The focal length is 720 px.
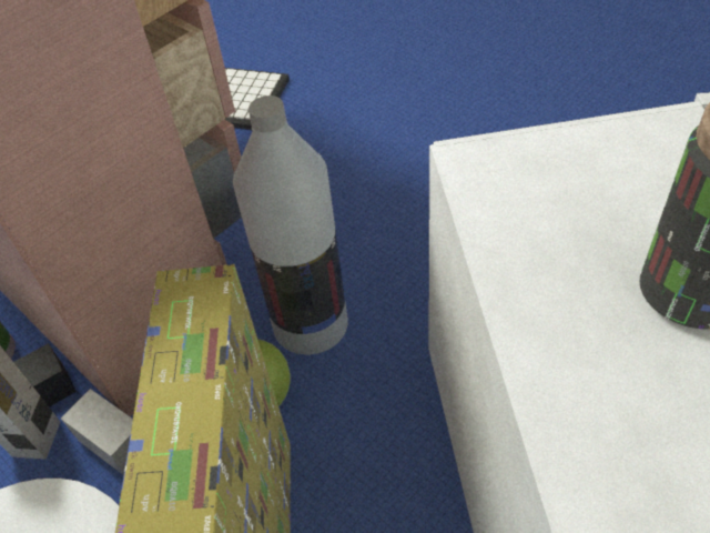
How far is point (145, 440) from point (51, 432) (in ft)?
1.272

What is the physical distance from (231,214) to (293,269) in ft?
0.361

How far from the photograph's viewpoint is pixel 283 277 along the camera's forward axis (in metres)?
0.709

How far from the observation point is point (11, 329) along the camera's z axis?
86.8cm

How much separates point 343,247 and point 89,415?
0.364 meters

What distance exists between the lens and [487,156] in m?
0.571

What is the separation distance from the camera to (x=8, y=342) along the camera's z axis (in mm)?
833

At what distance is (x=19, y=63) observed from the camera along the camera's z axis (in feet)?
1.611

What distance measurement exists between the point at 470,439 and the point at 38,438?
44.5 centimetres

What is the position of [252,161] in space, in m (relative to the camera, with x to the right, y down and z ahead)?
(-0.090, -0.091, 0.627)

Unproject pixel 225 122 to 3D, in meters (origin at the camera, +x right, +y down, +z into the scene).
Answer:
(-0.125, -0.139, 0.695)

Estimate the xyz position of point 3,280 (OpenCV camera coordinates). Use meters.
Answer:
(-0.395, 0.016, 0.797)

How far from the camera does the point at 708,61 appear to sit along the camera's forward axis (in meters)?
1.098

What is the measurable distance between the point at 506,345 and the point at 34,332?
631 millimetres

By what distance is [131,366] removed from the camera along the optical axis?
73.9 cm

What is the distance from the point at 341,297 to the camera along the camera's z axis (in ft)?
2.567

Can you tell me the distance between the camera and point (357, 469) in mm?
722
